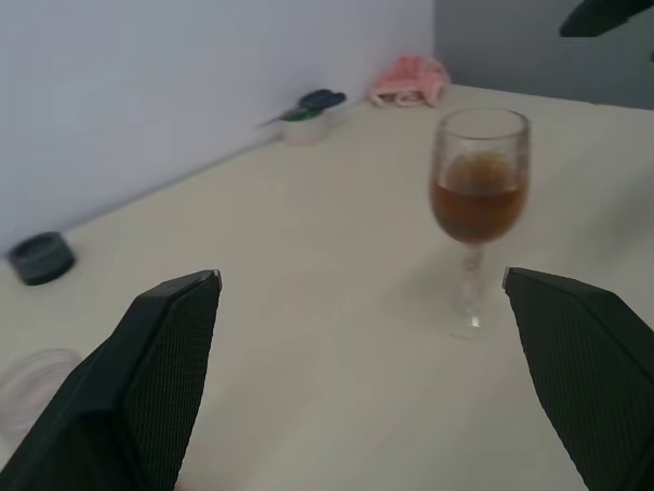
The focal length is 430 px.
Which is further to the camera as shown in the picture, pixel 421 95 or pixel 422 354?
pixel 421 95

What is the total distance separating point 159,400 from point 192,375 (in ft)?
0.05

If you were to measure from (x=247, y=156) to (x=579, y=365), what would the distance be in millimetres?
729

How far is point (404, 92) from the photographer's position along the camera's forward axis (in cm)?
83.0

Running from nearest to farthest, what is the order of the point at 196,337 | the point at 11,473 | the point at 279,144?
the point at 11,473 < the point at 196,337 < the point at 279,144

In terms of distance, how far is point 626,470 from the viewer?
64 millimetres

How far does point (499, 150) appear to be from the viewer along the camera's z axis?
258 mm

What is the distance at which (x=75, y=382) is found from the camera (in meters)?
0.06

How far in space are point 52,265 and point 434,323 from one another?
45.2 cm

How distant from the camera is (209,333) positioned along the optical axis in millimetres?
96

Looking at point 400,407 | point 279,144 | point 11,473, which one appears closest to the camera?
point 11,473

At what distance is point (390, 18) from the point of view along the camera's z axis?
87.3 cm

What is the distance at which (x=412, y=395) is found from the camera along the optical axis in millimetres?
321

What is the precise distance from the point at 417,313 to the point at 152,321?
1.105ft

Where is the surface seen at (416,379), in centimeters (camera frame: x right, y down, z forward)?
(7.0, 10.4, 33.2)

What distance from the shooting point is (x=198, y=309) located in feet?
0.29

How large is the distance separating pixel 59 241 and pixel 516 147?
0.52 metres

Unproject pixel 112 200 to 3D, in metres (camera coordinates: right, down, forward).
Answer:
(-0.324, -0.068, 0.647)

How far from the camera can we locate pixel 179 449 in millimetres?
76

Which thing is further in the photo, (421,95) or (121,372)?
(421,95)

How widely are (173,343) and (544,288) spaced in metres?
0.07

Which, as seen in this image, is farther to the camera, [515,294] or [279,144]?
[279,144]

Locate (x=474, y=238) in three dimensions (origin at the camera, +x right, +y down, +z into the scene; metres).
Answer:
(0.099, -0.005, 0.286)
